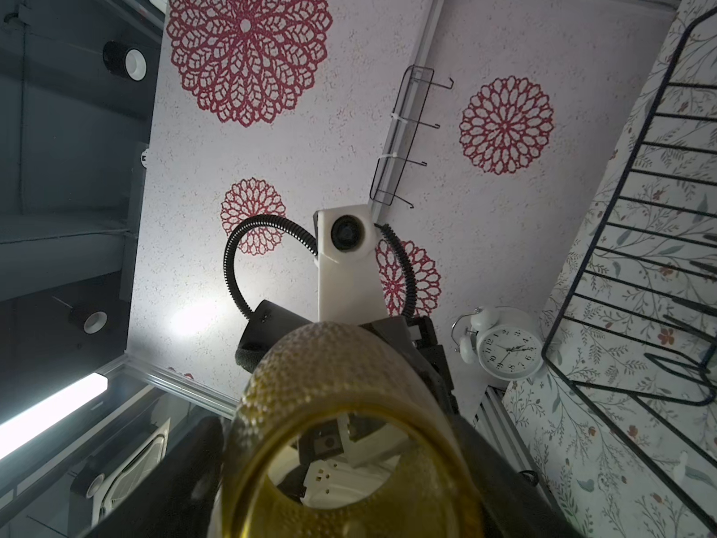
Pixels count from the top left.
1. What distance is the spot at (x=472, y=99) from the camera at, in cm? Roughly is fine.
61 cm
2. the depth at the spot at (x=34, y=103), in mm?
1899 mm
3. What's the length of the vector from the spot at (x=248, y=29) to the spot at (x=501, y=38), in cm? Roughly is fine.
52 cm
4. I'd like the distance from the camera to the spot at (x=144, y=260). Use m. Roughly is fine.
0.75 m
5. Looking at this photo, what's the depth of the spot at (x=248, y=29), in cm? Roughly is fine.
62 cm
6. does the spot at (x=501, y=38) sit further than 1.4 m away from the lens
nope
